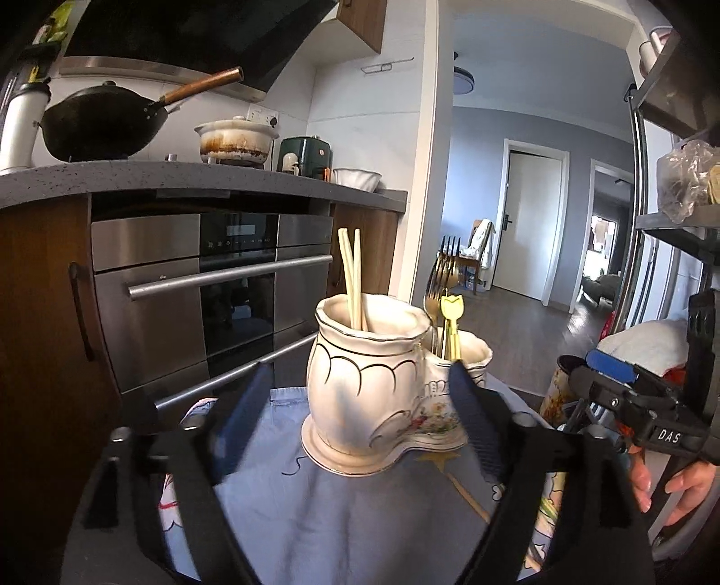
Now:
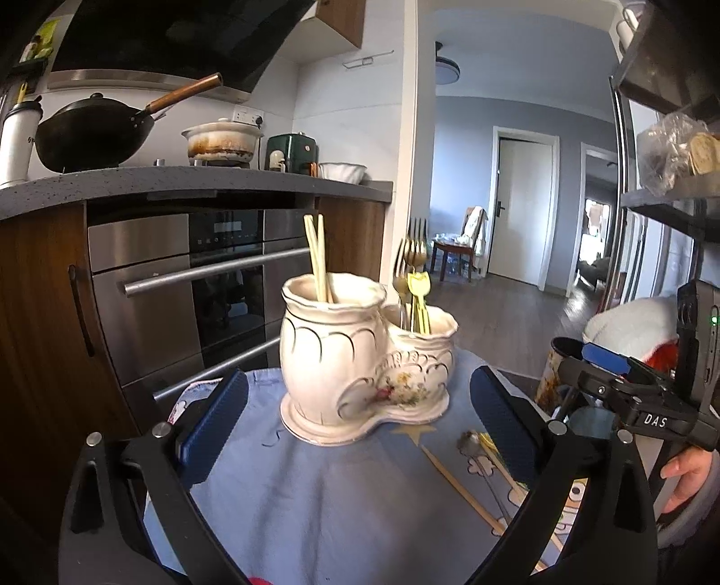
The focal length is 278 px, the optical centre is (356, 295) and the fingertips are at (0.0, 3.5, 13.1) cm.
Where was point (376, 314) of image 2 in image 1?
[418, 343]
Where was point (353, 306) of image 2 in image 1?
[400, 337]
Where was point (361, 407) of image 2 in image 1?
[393, 437]
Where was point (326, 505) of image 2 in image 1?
[354, 539]
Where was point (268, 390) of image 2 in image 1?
[285, 412]
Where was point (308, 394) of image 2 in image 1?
[339, 426]
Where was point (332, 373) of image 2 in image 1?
[369, 406]
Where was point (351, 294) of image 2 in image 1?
[384, 318]
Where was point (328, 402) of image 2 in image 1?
[361, 434]
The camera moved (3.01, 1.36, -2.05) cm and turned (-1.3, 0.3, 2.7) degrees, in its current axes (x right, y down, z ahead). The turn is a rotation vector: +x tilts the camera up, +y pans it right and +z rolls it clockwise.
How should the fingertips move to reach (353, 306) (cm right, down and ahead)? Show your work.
Match in image 1: (400, 337)
Lens distortion: small
Corrected for the turn = (400, 337) rotated by (1.3, -0.3, -2.7) degrees = (400, 328)
Parallax in x = 400 − 353 = 47 px
Pixels from centre = 400 − 356 = 44 px
Depth = (focal length × move right − pixels from centre × move ahead) / parallax = (278 × 3.01 − 44 × (-2.05)) / 47 = (836.78 − (-90.2)) / 47 = 926.98 / 47 = 19.7 cm
Right of the camera = (x − centre x) × depth / focal length = (353 − 356) × 19.7 / 278 = -0.2 cm
Down from the camera = (y − centre y) × depth / focal length = (306 − 295) × 19.7 / 278 = 0.8 cm
From the fingertips = (right, down, depth) − fingertips = (-0.2, 0.8, 19.7) − (0.0, 3.5, 13.1) = (-0.2, -2.7, 6.6) cm
Between the fingers? no
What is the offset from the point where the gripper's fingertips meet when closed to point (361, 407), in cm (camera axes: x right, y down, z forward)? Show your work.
Match in image 1: (393, 437)
Lens distortion: too large to triangulate
Depth by eye ≈ 22.8 cm
Right of the camera ≈ 0.4 cm
Down from the camera ≈ 9.7 cm
From the fingertips = (right, down, depth) − fingertips = (0.4, 9.7, 22.8) − (0.0, 3.5, 13.1) = (0.4, 6.2, 9.7) cm
Between the fingers? no
